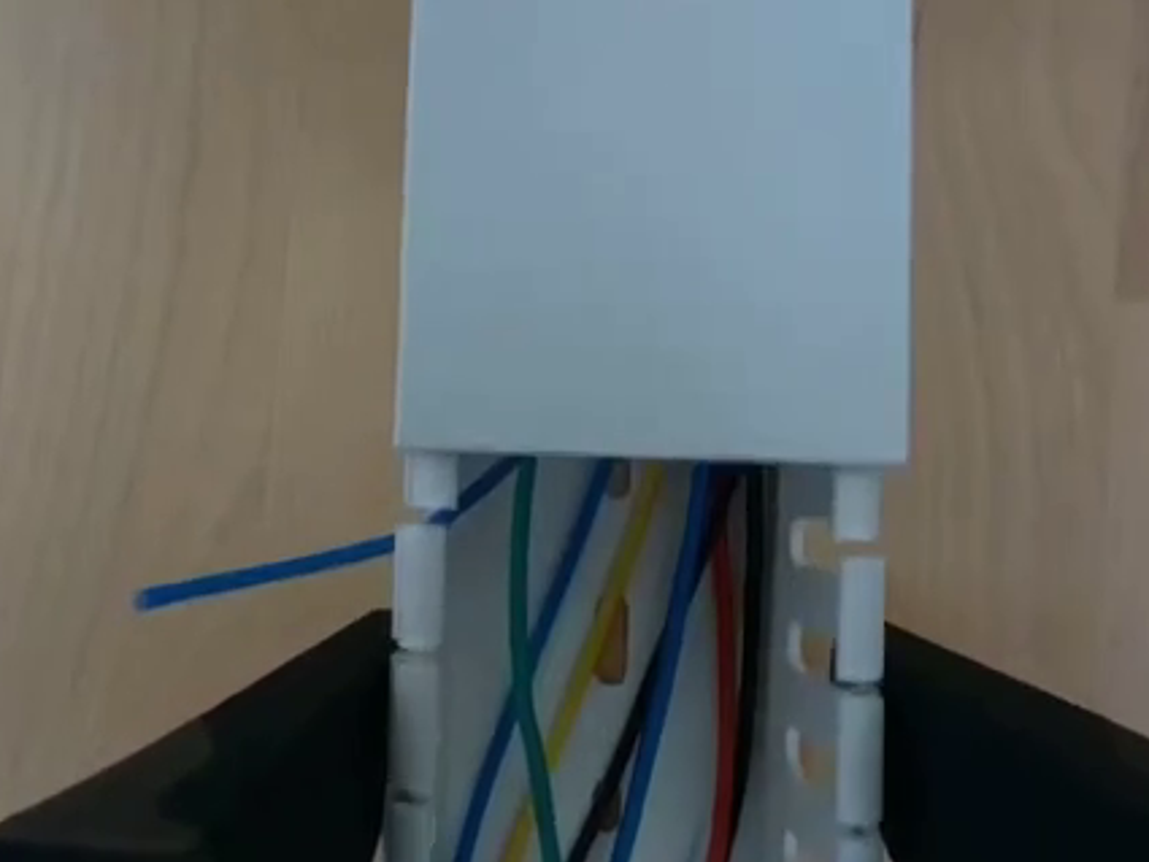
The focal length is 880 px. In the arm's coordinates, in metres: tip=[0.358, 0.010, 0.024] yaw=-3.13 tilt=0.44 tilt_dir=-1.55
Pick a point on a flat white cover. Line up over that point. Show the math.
Flat white cover: at (658, 220)
Going straight down, the gripper lands at: (616, 638)
Error right in the picture ~ 0.000 m
Error up in the picture ~ 0.042 m
Picture right, in the arm's axes = (cos(yaw), sin(yaw)) = (cos(-3.13), sin(-3.13)) = (-1.000, -0.012)
Picture up, in the arm's axes = (-sin(yaw), cos(yaw)) = (0.012, -1.000)
Move = error right * picture right + error up * picture up = 0.000 * (-1.000, -0.012) + 0.042 * (0.012, -1.000) = (0.001, -0.042) m
New position = tip + move = (0.358, 0.010) + (0.001, -0.042) = (0.359, -0.032) m
Length of the move = sqrt(0.001**2 + (-0.042)**2) = 0.042 m
Lined up before moving (within 0.02 m)? 0.042 >= 0.02, so no
